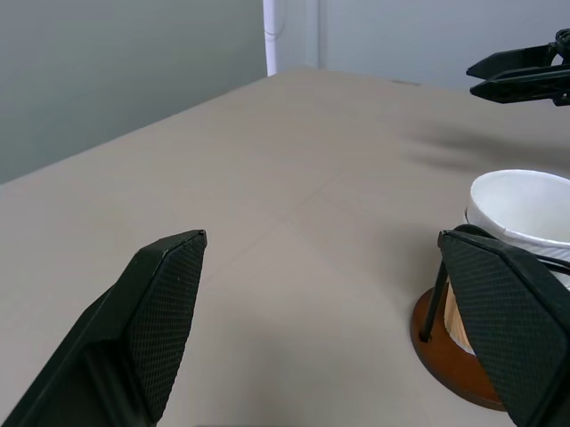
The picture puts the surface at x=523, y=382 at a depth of 6.7 centimeters.
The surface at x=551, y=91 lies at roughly 33.9 centimeters from the camera.
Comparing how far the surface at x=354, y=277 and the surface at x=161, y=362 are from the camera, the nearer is the surface at x=161, y=362.
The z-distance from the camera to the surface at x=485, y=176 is 23.5 centimeters.
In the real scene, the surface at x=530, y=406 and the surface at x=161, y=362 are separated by 7.1 centimeters, point to point.
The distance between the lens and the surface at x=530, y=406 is 6.5 centimeters.
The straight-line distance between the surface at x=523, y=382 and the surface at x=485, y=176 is 19.9 centimeters.
